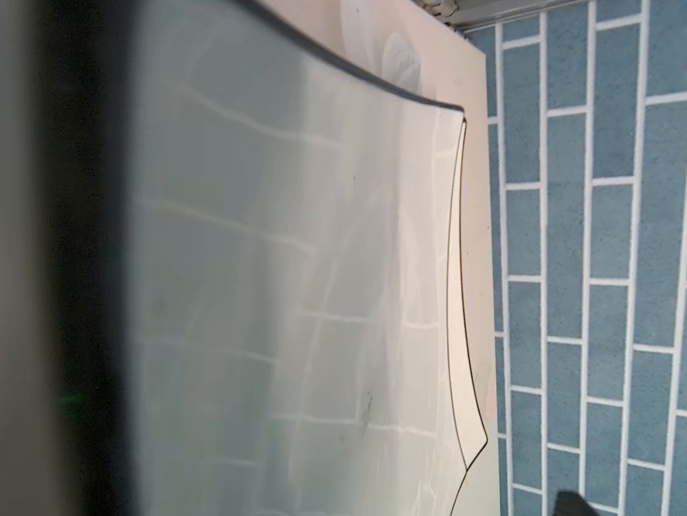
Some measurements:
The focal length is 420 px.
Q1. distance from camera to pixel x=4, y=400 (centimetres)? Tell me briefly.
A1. Maybe 8.9 cm.

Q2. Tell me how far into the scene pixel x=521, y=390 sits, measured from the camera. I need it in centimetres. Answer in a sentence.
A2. I'd say 43.5 cm.

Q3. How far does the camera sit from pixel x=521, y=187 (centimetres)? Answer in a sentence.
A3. Pixel x=521, y=187 sits about 39.1 cm away.

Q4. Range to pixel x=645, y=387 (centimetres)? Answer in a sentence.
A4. Its depth is about 36.3 cm.

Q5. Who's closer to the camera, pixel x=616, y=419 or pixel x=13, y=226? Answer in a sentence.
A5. That would be pixel x=13, y=226.

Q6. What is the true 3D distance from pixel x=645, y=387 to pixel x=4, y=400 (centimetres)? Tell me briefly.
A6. Roughly 46.0 cm in a straight line.

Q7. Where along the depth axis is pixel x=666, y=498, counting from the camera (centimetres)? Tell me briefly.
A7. Depth: 37.0 cm.

